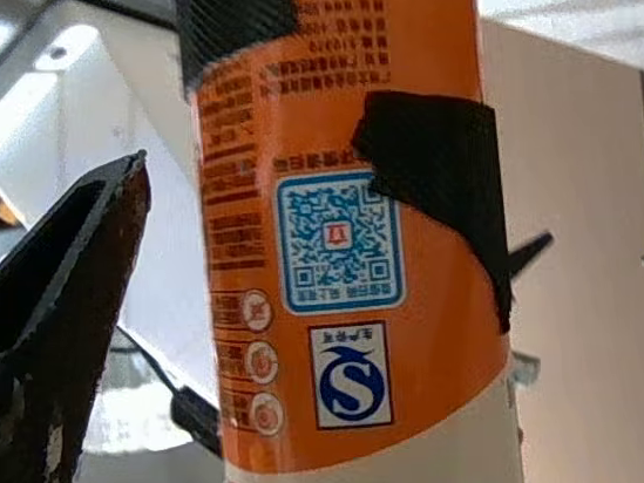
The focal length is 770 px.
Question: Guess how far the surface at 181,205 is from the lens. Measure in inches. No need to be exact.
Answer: 16

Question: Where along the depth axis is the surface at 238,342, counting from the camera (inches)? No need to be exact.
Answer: 5

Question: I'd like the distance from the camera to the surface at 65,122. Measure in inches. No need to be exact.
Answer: 17

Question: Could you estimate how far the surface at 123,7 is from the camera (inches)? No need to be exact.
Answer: 18

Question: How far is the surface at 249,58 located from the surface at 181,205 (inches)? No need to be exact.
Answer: 12

